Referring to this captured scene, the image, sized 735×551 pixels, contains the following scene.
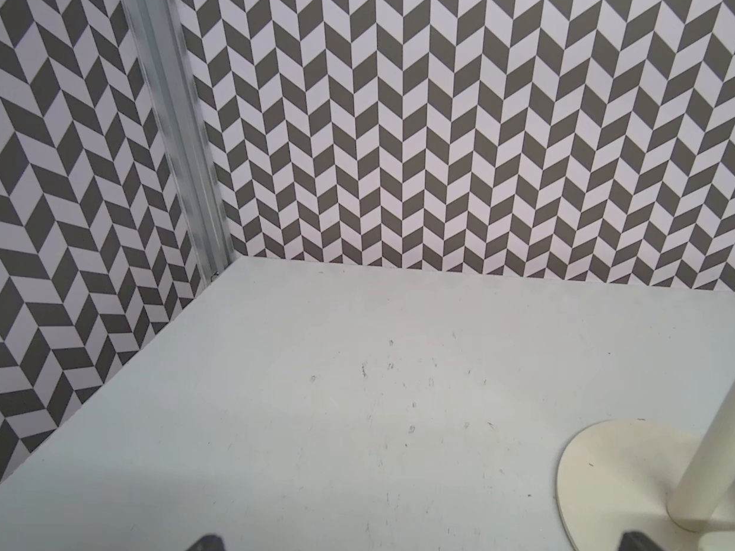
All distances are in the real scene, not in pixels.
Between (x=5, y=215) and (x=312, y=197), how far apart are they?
26.6 cm

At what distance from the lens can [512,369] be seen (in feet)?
1.058

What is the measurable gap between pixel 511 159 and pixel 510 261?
112 mm

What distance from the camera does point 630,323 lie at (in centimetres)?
37.4

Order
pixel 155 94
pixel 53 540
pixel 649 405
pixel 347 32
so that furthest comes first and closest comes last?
pixel 155 94 > pixel 347 32 > pixel 649 405 > pixel 53 540

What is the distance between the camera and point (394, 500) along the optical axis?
0.228 metres

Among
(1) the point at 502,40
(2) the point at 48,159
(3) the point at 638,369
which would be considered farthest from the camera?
(1) the point at 502,40

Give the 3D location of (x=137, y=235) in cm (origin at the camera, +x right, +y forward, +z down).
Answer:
(-23.3, 43.9, -3.4)

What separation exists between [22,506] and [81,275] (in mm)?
182

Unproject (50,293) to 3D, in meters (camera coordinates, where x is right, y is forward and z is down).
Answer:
(-0.248, 0.340, 0.016)

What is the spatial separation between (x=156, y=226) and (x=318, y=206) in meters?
0.177

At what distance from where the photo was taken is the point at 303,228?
510mm

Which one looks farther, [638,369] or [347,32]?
[347,32]

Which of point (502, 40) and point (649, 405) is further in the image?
point (502, 40)

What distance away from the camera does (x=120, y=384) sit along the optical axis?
12.87 inches

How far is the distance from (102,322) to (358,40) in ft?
1.143

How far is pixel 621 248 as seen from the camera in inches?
17.18

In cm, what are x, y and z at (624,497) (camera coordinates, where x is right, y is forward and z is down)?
(15.5, 21.7, 12.6)

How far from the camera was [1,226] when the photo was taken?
306 millimetres

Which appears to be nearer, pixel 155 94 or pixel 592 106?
pixel 592 106

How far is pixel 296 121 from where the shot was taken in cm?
45.4

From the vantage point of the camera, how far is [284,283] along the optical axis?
1.502 ft

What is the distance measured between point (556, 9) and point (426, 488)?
15.30 inches
